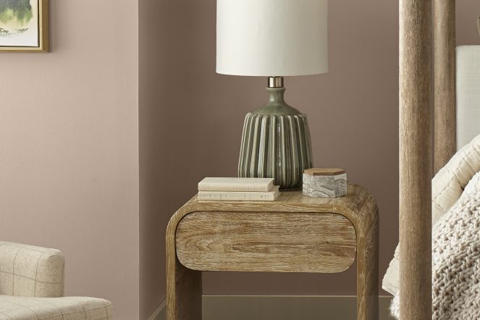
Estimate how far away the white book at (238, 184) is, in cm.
359.4
